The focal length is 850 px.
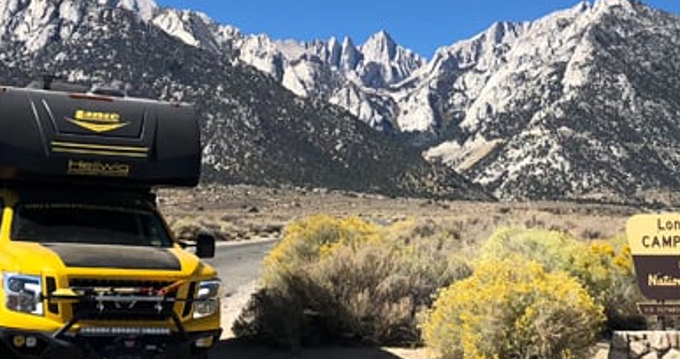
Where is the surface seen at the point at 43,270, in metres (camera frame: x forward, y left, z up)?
(8.41, 2.72, -0.84)

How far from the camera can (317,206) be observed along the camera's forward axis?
264ft

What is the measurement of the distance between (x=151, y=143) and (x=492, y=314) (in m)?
4.63

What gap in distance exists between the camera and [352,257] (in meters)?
13.9

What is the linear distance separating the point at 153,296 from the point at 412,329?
19.7 feet

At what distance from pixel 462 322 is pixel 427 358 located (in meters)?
1.30

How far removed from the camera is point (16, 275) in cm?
851

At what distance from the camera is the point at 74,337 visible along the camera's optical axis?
826 centimetres

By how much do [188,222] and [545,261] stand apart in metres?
35.0

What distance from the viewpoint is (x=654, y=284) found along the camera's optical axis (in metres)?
11.2

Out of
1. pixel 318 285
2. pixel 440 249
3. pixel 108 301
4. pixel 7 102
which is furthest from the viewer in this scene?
pixel 440 249

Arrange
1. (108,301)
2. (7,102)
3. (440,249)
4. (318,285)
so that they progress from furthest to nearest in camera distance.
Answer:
1. (440,249)
2. (318,285)
3. (7,102)
4. (108,301)

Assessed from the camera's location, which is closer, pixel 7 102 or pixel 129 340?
pixel 129 340

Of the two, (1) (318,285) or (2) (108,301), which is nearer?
(2) (108,301)

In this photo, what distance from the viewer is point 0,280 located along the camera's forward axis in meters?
8.66

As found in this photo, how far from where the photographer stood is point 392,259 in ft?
47.1

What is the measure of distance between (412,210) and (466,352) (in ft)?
217

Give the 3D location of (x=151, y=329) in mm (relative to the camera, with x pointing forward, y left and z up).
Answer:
(8457, 1752, -1425)

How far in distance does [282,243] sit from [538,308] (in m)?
7.31

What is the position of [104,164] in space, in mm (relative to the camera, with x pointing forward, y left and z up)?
(9950, 2579, 171)

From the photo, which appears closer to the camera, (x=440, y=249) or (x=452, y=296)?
(x=452, y=296)

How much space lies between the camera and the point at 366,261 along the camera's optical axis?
13863mm

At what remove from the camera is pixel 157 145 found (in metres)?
10.3
